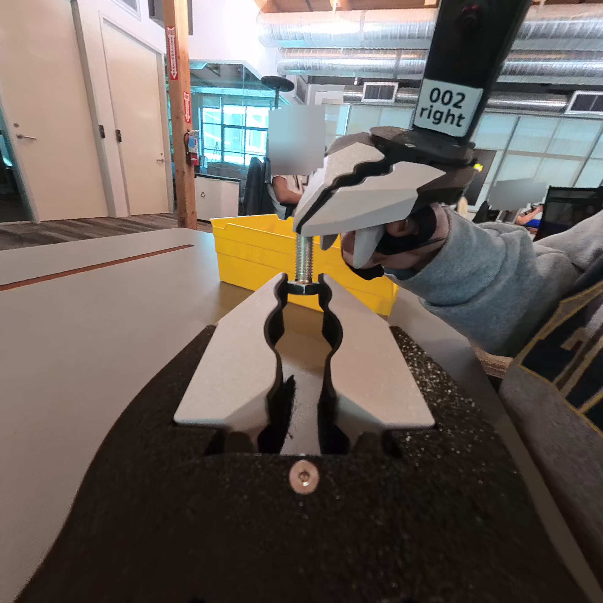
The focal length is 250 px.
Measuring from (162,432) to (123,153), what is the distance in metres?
5.085

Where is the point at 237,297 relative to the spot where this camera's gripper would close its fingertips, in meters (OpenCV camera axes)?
(-0.099, 0.009, 0.237)

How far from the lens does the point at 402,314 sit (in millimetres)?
412

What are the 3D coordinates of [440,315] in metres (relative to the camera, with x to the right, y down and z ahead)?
(0.150, 0.015, 0.272)

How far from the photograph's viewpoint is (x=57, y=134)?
304.0cm

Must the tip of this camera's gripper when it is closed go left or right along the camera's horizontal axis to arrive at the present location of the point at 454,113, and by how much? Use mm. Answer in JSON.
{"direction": "right", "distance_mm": 106}

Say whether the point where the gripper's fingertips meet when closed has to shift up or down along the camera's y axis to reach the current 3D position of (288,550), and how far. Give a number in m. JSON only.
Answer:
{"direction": "down", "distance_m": 0.056}

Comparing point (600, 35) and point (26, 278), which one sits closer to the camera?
point (26, 278)

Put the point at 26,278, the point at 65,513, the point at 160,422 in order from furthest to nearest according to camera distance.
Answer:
the point at 26,278, the point at 65,513, the point at 160,422

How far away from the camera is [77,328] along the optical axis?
0.878 ft

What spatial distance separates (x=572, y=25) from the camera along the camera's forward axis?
289.6 cm

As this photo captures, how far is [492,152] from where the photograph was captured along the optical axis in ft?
15.481

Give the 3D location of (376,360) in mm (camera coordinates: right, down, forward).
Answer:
(24, 19, 81)

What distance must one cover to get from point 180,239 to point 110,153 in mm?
4257

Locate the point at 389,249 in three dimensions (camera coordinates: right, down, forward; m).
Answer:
(0.060, -0.036, 0.174)

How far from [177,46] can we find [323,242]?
4005 mm

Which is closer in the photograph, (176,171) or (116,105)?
(176,171)

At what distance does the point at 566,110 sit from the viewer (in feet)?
14.449

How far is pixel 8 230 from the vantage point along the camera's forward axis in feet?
8.677

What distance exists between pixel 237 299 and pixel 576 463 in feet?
1.222

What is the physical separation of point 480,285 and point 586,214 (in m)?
2.463

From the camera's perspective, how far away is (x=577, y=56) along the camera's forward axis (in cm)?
327.9

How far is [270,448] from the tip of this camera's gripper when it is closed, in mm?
122

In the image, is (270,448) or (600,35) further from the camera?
(600,35)

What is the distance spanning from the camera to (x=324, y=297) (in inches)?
4.69

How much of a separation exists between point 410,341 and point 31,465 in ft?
0.721

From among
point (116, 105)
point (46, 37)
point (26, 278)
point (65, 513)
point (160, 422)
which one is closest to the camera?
point (160, 422)
